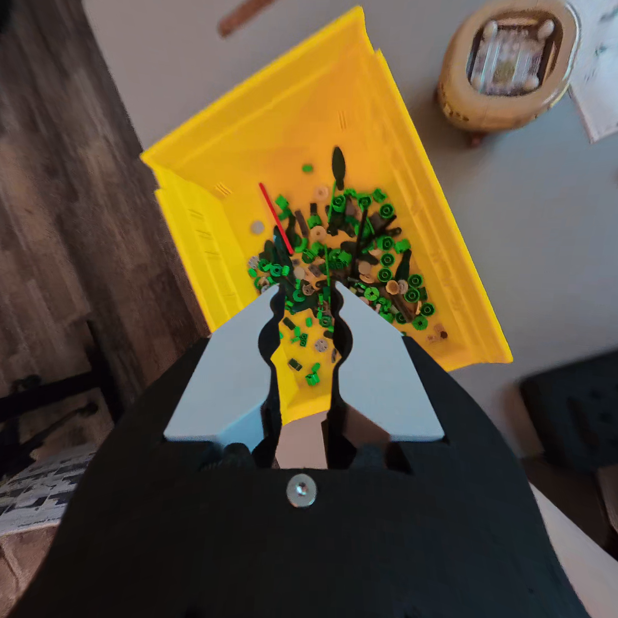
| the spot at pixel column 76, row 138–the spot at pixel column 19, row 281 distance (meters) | 0.80 |
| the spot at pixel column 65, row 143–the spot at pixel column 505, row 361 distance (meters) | 1.86 |
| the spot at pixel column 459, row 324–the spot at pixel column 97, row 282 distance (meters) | 1.56 |
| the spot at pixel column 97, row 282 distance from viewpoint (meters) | 1.26 |
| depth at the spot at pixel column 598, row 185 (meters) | 0.25 |
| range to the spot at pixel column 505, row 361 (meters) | 0.19 |
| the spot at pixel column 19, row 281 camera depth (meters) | 1.37 |
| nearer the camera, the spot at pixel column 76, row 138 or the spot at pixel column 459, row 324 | spot at pixel column 459, row 324 |
